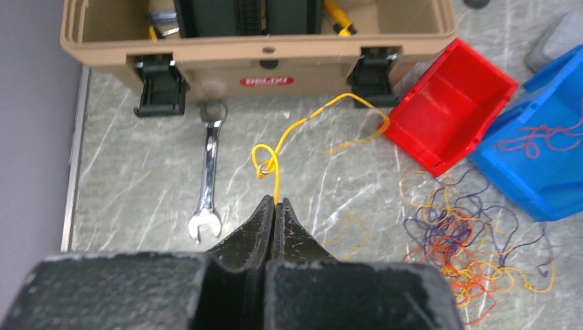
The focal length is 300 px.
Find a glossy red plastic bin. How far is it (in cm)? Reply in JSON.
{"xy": [450, 106], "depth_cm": 51.2}
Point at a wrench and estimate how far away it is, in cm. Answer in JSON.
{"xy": [205, 216], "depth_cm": 44.8}
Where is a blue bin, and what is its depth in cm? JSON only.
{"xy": [527, 156], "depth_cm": 49.7}
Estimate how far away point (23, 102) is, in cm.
40.8
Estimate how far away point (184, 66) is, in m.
0.33
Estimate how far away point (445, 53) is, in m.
0.45
